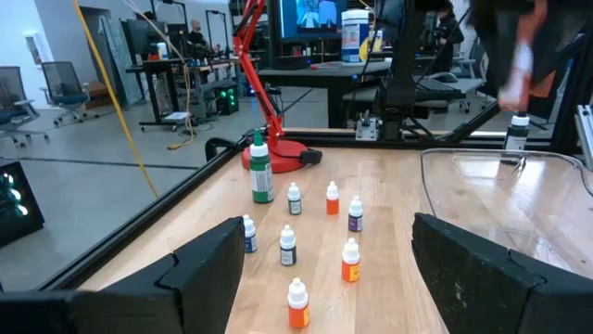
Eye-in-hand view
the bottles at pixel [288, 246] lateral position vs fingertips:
left 2 centimeters
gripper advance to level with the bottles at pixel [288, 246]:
19 centimeters
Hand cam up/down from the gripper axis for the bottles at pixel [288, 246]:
down
